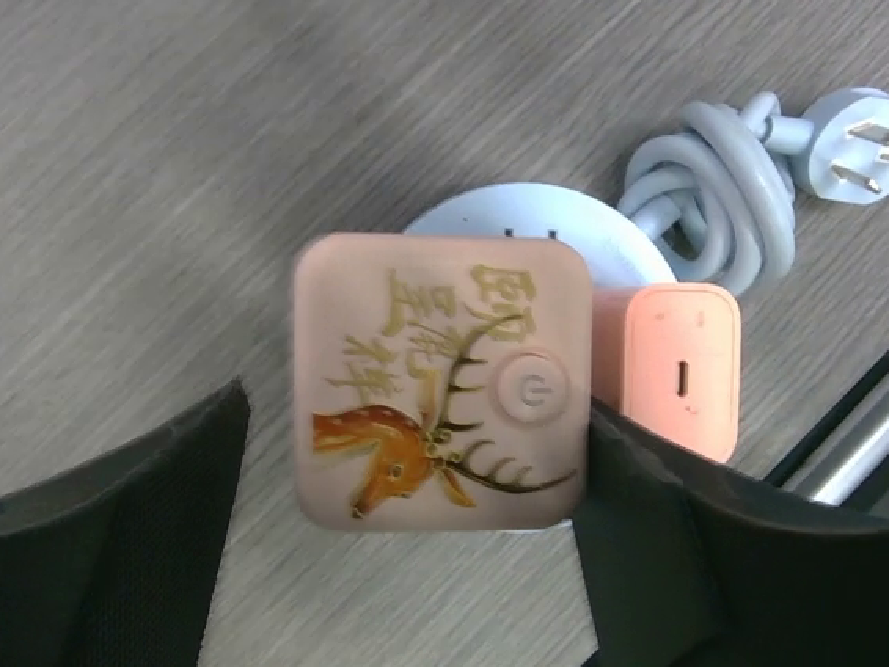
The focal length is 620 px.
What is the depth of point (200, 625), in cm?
11.4
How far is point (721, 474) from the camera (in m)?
0.093
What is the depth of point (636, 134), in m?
0.209
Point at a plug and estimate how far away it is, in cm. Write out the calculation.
Position in the image: (853, 146)
Edge pixels: (841, 90), (841, 201)
Span in the image = 201 − 90 = 111 px
Real span ≈ 3.5 cm
Distance from the camera = focal length × real span / span in the image = 620 × 3.5 / 111 = 19.5 cm
